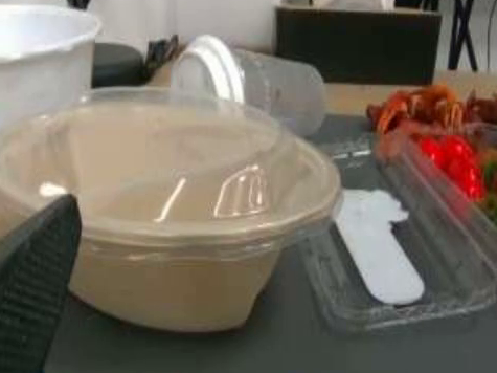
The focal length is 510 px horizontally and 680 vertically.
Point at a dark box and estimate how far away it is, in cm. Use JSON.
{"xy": [356, 45], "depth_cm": 70.0}
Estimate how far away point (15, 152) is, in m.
0.302
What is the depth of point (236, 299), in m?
0.256
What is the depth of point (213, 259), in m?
0.221
